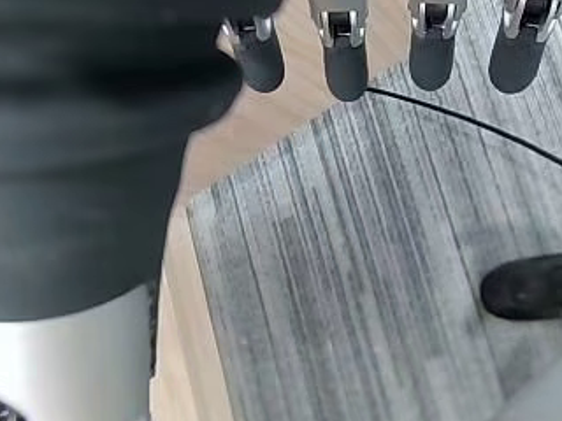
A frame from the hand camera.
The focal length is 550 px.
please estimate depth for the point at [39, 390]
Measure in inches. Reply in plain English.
From the viewpoint of this photo, the point at [39, 390] is 2.8 in away.
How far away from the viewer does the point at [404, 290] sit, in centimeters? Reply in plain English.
In camera coordinates, the point at [404, 290] has a depth of 64.1 cm.
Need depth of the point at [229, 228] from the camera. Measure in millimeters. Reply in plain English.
The estimated depth of the point at [229, 228] from the camera is 747 mm.
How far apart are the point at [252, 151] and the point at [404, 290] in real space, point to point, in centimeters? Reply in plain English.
distance from the point at [252, 151] to the point at [404, 290] is roughly 24.4 cm
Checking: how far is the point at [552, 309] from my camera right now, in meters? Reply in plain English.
The point at [552, 309] sits 0.552 m from the camera.
